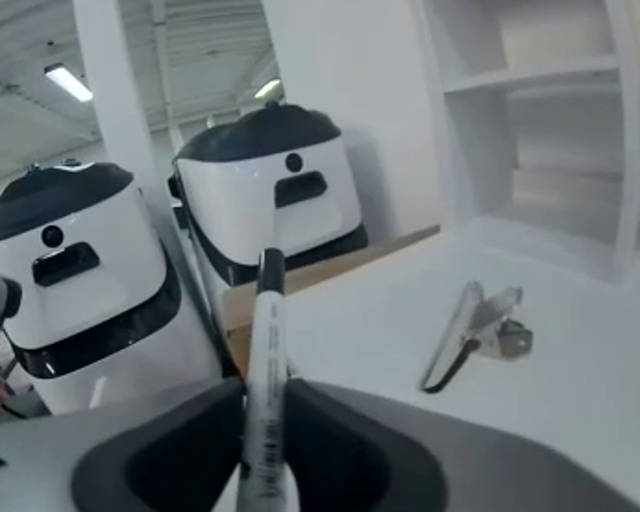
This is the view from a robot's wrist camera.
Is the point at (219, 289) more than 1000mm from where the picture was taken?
No.

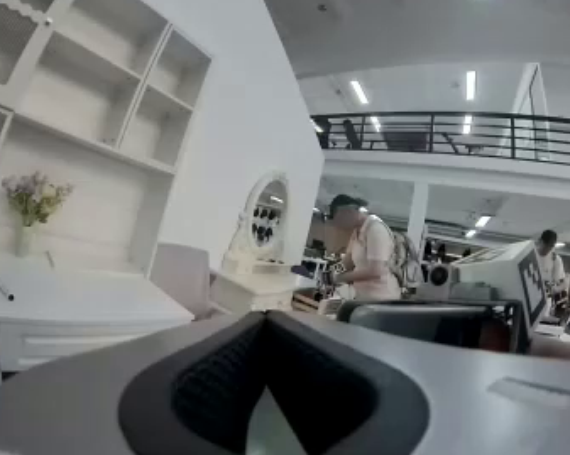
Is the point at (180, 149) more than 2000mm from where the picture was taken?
No.

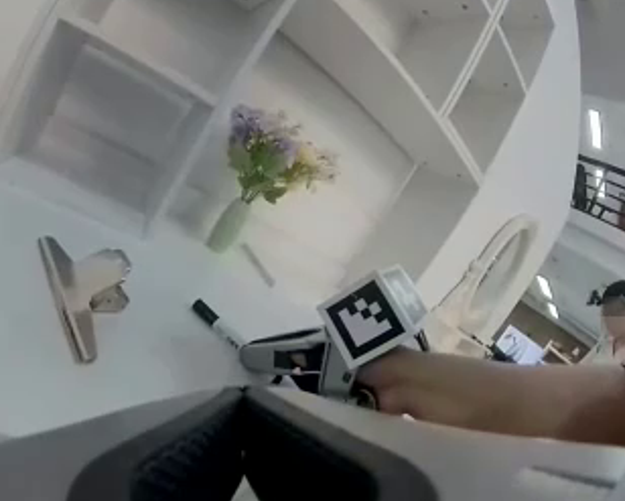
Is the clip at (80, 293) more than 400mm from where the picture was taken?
No.

